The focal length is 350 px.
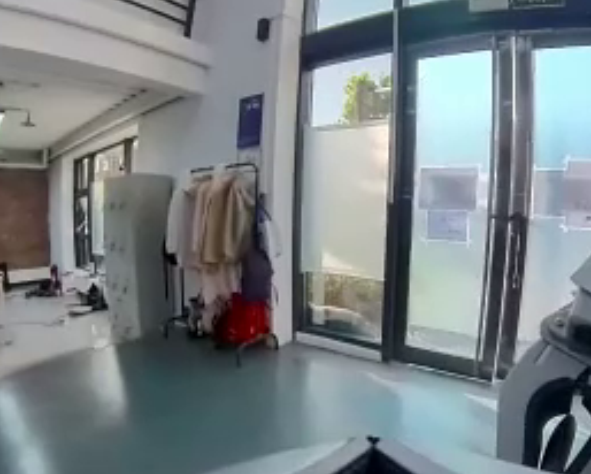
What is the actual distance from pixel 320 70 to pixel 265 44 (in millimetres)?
503

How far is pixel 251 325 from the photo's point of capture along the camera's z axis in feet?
8.62

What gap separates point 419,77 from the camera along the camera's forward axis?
227.5cm

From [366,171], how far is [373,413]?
1699mm

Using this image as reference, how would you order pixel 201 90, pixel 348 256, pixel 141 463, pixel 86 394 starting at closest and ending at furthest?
1. pixel 141 463
2. pixel 86 394
3. pixel 348 256
4. pixel 201 90

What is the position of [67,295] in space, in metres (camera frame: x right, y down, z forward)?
(-3.872, 0.898, 5.564)

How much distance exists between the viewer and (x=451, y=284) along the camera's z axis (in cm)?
216.0

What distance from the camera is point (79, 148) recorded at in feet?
19.76

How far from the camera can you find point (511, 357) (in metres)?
1.89

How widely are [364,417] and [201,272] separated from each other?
5.453ft

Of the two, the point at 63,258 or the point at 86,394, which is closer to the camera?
the point at 86,394

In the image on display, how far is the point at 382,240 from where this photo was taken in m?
2.50

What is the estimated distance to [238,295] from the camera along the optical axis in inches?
105.44

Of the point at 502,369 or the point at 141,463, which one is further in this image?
the point at 502,369

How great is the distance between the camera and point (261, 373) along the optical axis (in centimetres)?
235.6

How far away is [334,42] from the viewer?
2.67 m

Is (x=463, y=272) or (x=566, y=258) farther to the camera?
(x=463, y=272)

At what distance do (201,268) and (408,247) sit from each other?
1.53 metres

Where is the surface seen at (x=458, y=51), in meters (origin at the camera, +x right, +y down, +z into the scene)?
(1.048, -1.295, 2.076)

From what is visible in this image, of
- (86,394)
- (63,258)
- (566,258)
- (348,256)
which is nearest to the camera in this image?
(566,258)

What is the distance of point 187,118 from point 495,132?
285.0 cm

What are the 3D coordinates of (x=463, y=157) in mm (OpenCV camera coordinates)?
(1071, -543, 2085)

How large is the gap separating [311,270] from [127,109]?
3.25 meters
